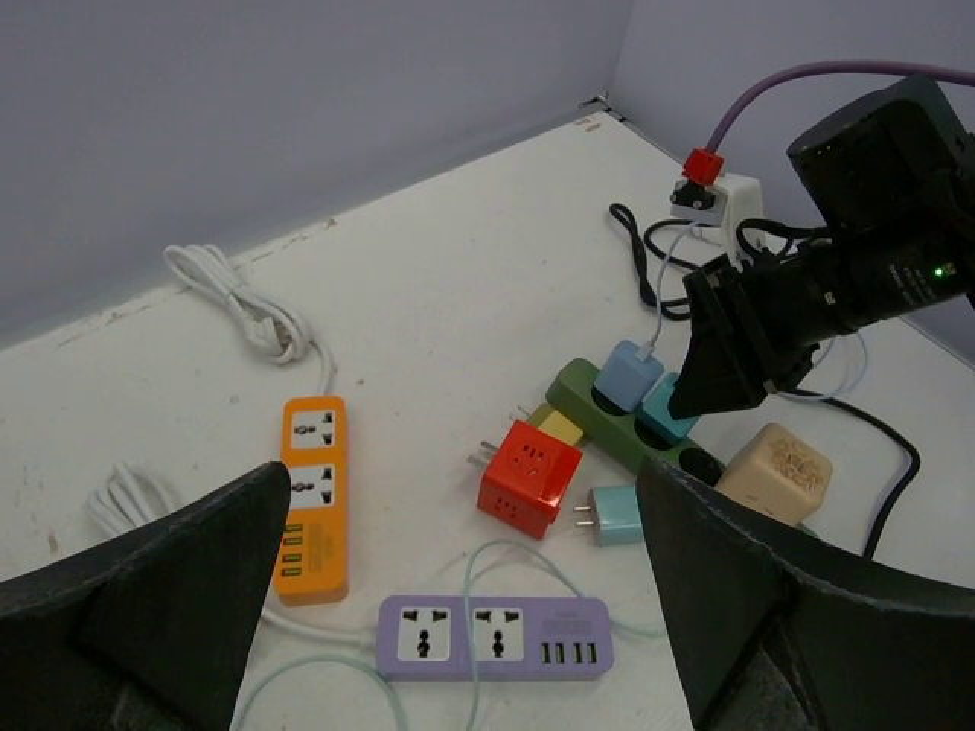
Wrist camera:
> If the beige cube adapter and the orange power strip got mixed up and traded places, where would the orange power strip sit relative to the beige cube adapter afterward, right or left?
Right
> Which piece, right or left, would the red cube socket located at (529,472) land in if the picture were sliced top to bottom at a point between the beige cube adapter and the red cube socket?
Left
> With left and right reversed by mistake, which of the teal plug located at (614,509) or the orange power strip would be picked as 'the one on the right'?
The orange power strip
